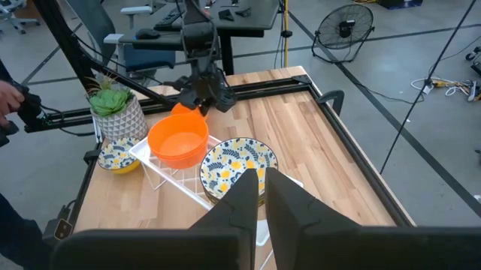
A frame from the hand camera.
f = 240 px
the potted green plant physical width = 13 cm
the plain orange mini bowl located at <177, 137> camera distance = 52 cm
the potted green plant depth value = 68 cm
